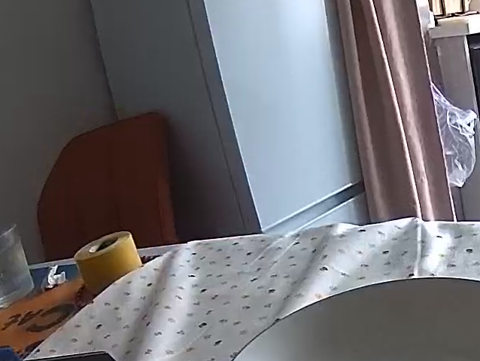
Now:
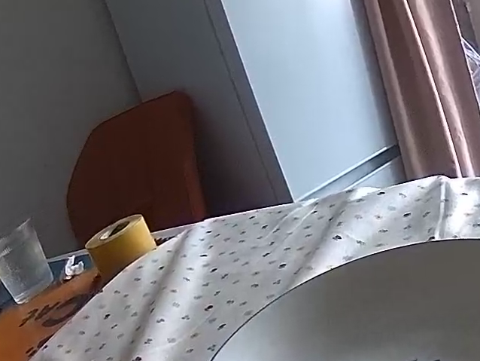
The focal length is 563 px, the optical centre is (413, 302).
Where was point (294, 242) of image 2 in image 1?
[280, 270]
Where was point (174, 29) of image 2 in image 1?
[160, 51]
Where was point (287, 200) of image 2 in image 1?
[257, 227]
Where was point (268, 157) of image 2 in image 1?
[240, 185]
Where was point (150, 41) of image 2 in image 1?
[134, 60]
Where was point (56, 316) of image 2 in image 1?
[41, 322]
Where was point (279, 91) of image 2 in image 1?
[256, 122]
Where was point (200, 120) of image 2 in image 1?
[176, 143]
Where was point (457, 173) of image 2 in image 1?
[419, 213]
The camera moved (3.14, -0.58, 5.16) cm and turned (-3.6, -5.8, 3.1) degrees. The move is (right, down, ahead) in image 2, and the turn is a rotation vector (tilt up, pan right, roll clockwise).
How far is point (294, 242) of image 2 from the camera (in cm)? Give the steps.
In image 1: (280, 270)
Lens distortion: small
Without the rotation = (280, 270) rotated by (3.6, 5.8, -3.1) degrees = (336, 241)
Parallax in x = 336 − 294 = 42 px
Pixels from centre = 336 − 413 = -77 px
Depth = (focal length × move right − pixels from centre × move ahead) / parallax = (563 × 3.14 − (-77) × 5.16) / 42 = (1767.82 − (-397.32)) / 42 = 2165.14 / 42 = 51.6 cm
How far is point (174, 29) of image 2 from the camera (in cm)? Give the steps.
In image 1: (160, 51)
Lens distortion: too large to triangulate
Estimated depth ≈ 104.6 cm
